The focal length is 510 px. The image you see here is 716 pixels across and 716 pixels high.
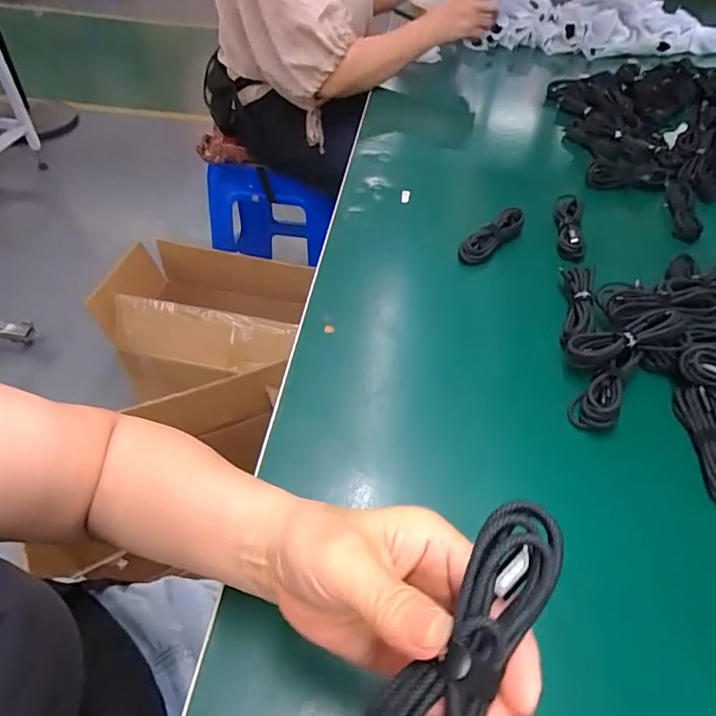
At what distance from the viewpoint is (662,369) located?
466 mm

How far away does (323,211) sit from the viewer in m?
1.165

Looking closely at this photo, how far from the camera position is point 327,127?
98.0 centimetres

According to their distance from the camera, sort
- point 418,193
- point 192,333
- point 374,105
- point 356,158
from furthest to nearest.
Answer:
point 192,333
point 374,105
point 356,158
point 418,193

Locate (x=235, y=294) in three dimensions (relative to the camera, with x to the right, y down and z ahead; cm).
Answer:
(-29.3, -15.2, 121.6)

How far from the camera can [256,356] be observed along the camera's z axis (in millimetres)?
1041

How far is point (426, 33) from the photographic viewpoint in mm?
911

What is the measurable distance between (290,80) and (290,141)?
0.156m

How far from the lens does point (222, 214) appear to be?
1317mm

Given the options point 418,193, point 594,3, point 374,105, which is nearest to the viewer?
point 418,193

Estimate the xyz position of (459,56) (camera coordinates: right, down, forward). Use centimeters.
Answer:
(21.7, -64.8, 109.3)

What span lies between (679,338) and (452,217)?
0.968ft

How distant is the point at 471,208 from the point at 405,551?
53.0 cm

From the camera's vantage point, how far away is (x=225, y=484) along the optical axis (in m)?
0.293

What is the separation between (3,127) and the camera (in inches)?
84.19

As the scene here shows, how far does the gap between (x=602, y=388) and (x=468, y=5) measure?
82.9 cm

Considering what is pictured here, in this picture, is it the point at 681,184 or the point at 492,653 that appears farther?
the point at 681,184

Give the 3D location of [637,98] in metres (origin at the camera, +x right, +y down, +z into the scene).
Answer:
(0.493, -0.457, 0.897)

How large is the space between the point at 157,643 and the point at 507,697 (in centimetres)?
37.7

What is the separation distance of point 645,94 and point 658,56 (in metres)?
0.353

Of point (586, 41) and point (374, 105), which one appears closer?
point (374, 105)

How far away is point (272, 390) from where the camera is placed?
3.025 feet
